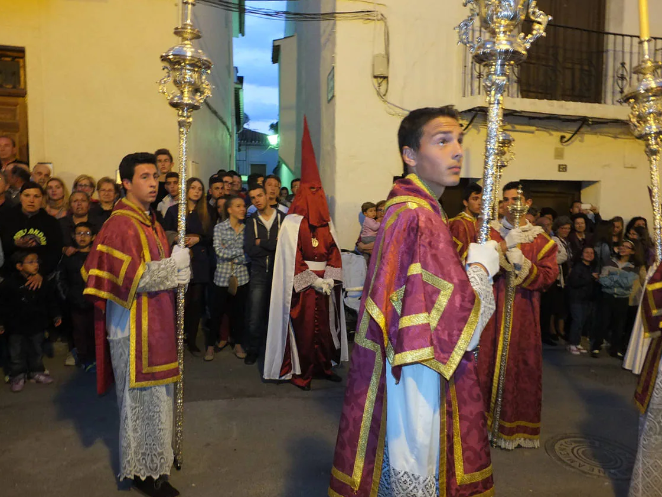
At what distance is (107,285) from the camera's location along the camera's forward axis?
10.3 feet

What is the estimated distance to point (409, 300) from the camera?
6.61 feet

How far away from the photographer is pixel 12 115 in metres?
7.74

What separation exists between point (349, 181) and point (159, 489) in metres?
6.16

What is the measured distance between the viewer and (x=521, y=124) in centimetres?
934

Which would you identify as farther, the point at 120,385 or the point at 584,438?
the point at 584,438

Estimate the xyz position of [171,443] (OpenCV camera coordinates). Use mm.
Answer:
(-1058, 1292, 3454)

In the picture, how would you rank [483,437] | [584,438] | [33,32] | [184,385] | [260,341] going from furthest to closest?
1. [33,32]
2. [260,341]
3. [184,385]
4. [584,438]
5. [483,437]

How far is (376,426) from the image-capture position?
2176 millimetres

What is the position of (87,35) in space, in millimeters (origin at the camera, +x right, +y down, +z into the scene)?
(-3681, -3216, 7841)

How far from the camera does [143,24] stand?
8073 mm

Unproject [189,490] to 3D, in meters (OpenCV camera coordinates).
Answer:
(-0.93, 1.59, 3.43)

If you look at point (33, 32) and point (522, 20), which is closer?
point (522, 20)

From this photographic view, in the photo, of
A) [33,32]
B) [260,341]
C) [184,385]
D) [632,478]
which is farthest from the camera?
[33,32]

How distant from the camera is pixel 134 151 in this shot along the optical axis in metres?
8.27

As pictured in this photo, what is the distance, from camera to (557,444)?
4264mm

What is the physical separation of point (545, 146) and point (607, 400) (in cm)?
551

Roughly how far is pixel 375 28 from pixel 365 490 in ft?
25.9

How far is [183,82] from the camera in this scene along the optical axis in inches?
132

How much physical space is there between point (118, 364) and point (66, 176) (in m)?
5.57

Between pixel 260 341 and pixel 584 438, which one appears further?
pixel 260 341

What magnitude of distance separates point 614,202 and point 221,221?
7.42m

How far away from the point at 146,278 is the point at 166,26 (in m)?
6.36
